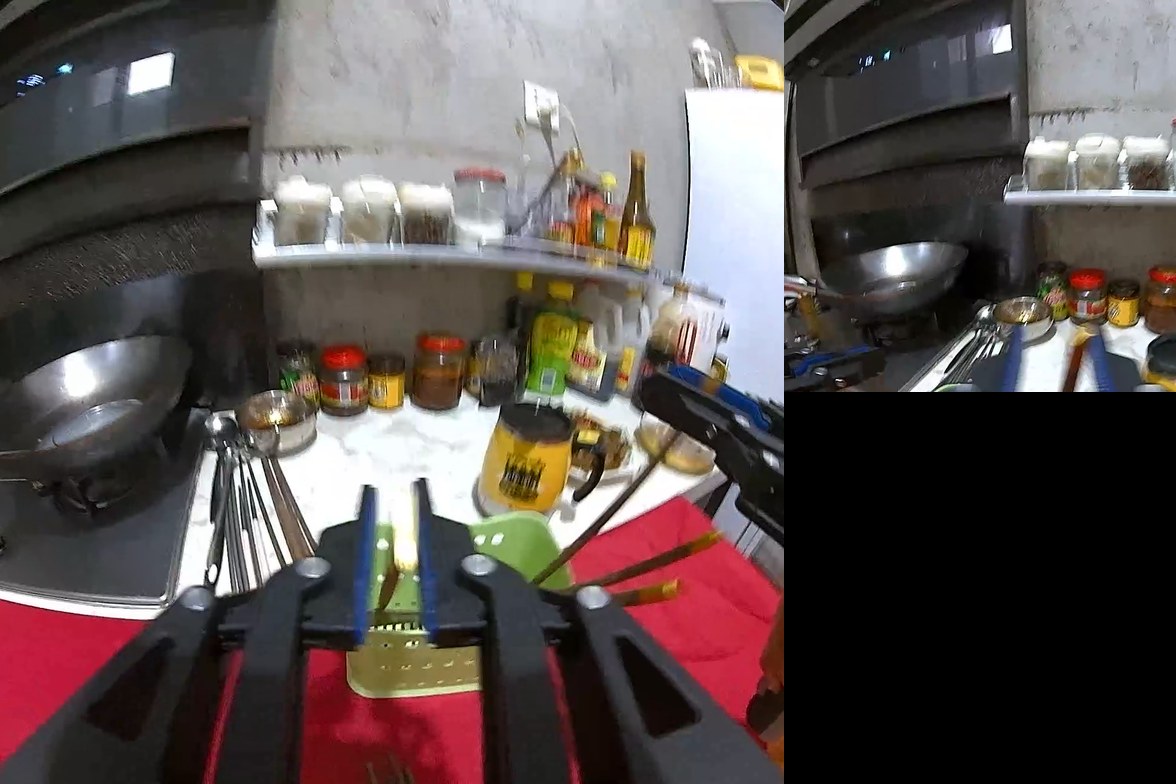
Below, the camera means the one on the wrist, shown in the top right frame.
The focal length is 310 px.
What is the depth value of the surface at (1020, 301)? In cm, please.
Depth: 62.4cm.
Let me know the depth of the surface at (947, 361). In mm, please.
It's roughly 513mm from the lens.
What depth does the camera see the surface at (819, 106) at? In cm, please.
It's roughly 93.9cm from the lens.
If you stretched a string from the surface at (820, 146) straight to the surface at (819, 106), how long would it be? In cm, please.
Looks like 14.2cm.
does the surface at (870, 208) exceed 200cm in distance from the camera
no
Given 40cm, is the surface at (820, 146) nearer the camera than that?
no
